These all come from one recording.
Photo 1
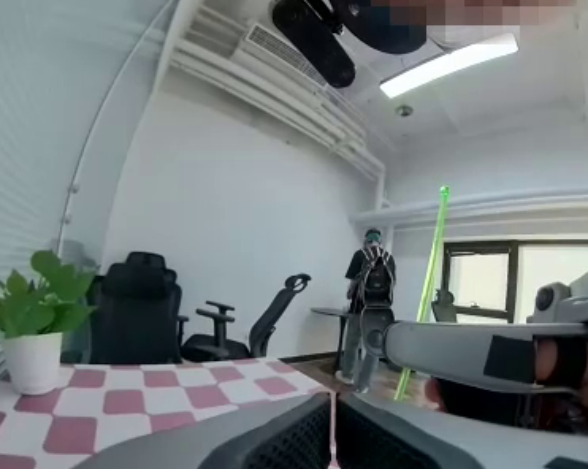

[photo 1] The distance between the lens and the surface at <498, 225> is 2.2 m.
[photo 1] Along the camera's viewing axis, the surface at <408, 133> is 3.2 m out.
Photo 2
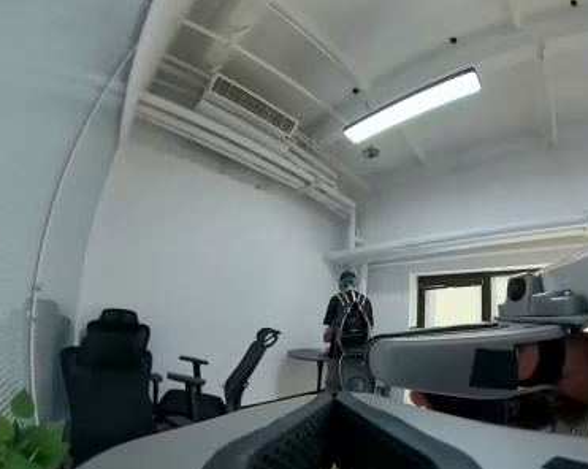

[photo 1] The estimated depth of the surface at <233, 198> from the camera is 2.4 m.
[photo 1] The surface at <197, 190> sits 2.2 m from the camera.
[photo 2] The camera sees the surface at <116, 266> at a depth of 1.8 m.
